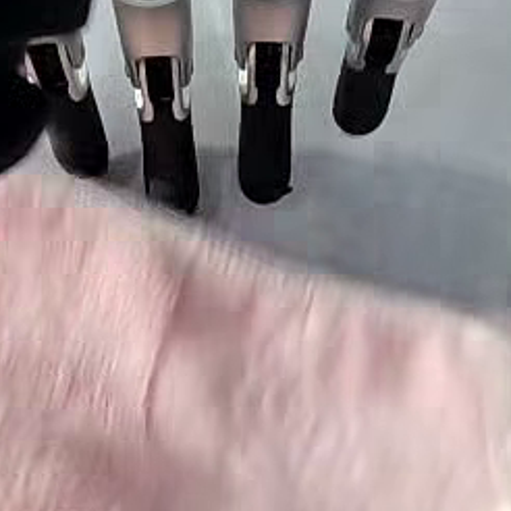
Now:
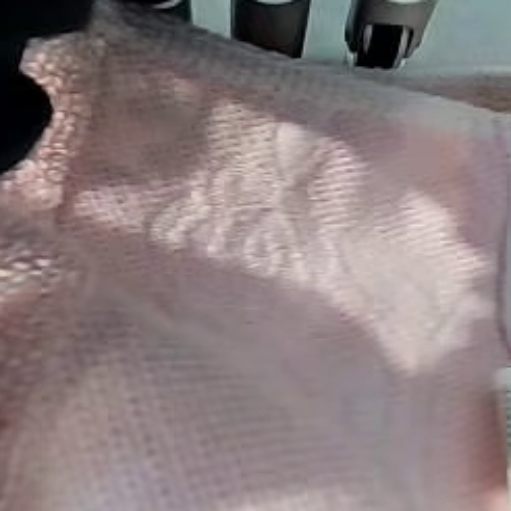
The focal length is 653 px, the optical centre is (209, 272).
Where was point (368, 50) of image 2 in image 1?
on the gripper
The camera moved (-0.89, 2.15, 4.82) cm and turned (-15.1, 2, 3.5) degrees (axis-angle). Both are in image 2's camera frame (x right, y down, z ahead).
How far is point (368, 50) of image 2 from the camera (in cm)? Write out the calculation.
Same point in image 1: it moves with the camera, so can't triangulate
Estimated depth ≈ 14.1 cm
